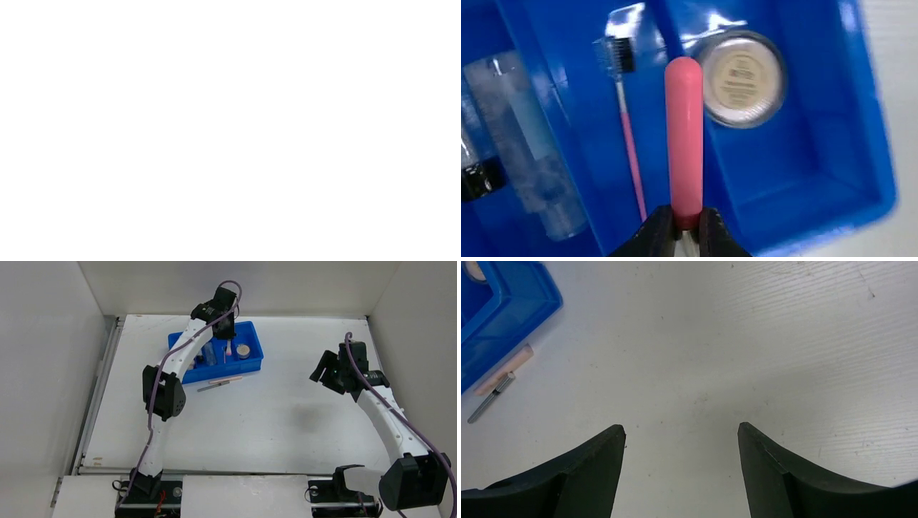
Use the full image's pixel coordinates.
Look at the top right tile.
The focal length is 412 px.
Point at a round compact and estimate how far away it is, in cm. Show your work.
Pixel: (746, 81)
Edges: (735, 33), (751, 126)
Size in pixels = sqrt((751 - 735)**2 + (126 - 33)**2) = 94 px
Actual size ~ 6.0 cm
Depth = focal length * actual size / size in pixels = 412 * 6.0 / 94 = 26.3 cm
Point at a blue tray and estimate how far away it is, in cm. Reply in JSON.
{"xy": [862, 90], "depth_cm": 22.1}
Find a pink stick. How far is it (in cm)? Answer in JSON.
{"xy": [682, 137], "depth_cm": 13.2}
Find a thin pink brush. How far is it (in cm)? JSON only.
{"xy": [630, 137], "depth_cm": 28.1}
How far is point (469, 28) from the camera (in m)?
0.253
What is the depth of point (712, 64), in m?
0.260
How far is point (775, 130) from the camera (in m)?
0.299
